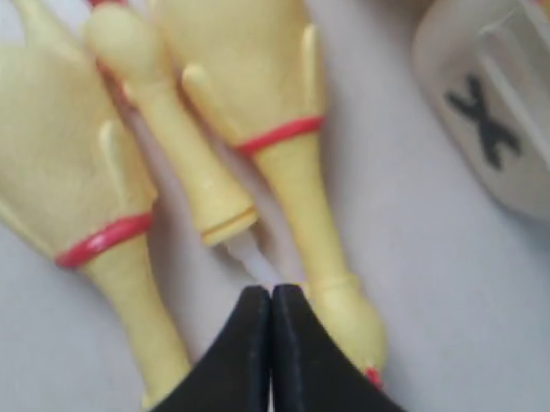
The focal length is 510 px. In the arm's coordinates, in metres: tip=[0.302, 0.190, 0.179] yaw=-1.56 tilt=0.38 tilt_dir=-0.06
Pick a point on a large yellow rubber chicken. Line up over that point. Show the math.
Large yellow rubber chicken: at (29, 122)
Spot straight below the gripper: (256, 249)
Error right in the picture ≈ -0.106 m
Error up in the picture ≈ 0.062 m
Picture right, in the arm's axes = (cos(yaw), sin(yaw)) = (cos(-1.56), sin(-1.56)) = (0.011, -1.000)
Picture up, in the arm's axes = (-sin(yaw), cos(yaw)) = (1.000, 0.011)
Move = error right * picture right + error up * picture up = -0.106 * (0.011, -1.000) + 0.062 * (1.000, 0.011) = (0.061, 0.107) m
New position = tip + move = (0.302, 0.190) + (0.061, 0.107) = (0.363, 0.297) m
Distance to move = sqrt(0.061^2 + 0.107^2) = 0.123 m
Lined up already (within 0.02 m)? 0.123 >= 0.02, so no
